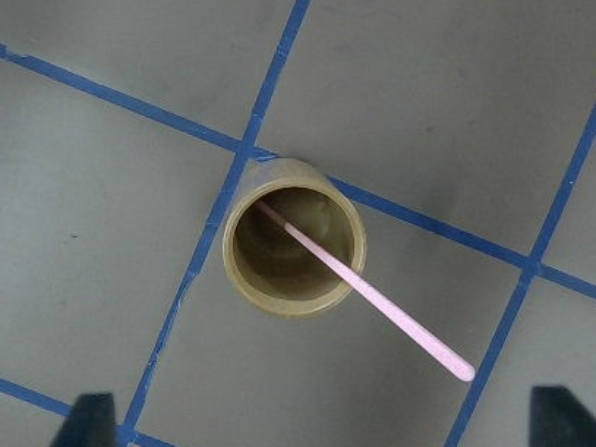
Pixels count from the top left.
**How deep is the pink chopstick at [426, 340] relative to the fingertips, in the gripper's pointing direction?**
16.5 centimetres

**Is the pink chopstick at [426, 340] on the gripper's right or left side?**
right

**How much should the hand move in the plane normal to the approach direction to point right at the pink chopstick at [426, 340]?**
right by 6.4 centimetres, down by 4.5 centimetres

